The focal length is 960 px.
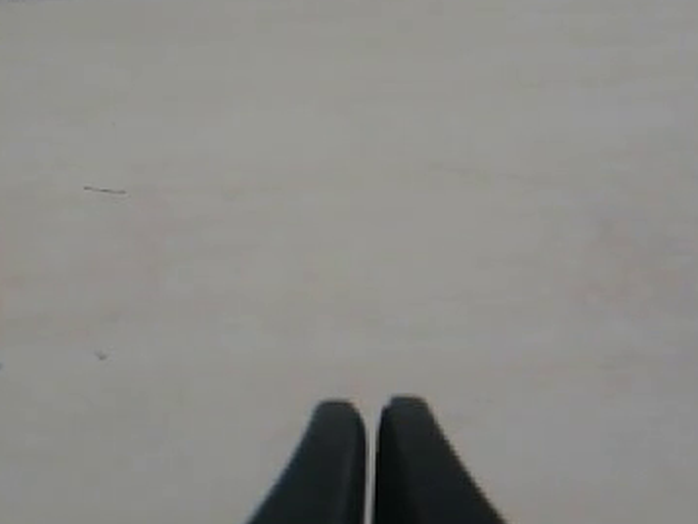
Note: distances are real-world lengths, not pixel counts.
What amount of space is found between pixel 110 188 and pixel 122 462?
177mm

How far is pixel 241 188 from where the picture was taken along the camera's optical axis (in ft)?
1.54

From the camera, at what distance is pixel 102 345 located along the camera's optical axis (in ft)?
1.27

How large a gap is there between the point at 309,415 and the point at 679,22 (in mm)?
379

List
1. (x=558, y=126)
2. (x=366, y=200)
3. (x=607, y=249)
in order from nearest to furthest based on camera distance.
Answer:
(x=607, y=249) → (x=366, y=200) → (x=558, y=126)

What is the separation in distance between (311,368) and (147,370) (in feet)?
0.21

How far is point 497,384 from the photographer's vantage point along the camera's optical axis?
357 mm

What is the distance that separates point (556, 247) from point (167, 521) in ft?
0.66

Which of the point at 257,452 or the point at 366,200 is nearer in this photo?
the point at 257,452

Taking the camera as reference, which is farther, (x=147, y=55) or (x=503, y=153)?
(x=147, y=55)

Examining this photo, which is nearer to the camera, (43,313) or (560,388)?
(560,388)

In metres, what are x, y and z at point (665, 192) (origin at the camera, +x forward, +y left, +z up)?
(0.446, -0.148, 0.032)

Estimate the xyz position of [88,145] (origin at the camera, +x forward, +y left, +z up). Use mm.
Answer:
(513, 137, 62)

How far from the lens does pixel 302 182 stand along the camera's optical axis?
0.47 metres

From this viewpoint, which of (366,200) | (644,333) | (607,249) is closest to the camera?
(644,333)

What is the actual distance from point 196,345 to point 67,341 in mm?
53

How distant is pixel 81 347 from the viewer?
1.275ft

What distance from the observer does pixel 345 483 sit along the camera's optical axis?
0.10 m

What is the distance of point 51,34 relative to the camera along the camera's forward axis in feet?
2.06

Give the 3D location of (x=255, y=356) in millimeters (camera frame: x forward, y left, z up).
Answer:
(378, 36, -37)

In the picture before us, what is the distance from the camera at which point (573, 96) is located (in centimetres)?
52.1

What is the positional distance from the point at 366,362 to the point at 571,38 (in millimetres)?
299

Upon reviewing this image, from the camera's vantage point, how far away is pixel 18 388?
14.70 inches
